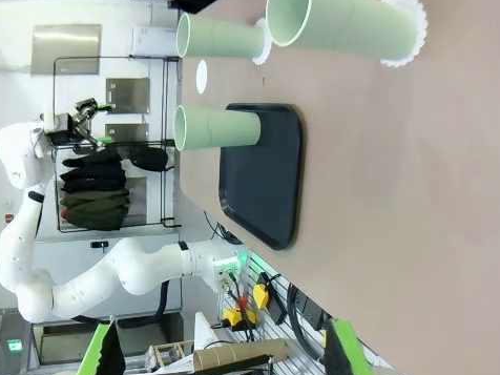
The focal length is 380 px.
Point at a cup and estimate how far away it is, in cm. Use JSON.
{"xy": [217, 128], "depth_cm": 68.9}
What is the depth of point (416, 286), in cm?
40.0
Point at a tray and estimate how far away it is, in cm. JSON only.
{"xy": [262, 178], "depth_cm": 74.5}
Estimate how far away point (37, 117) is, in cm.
383.5
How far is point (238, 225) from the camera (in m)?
0.872
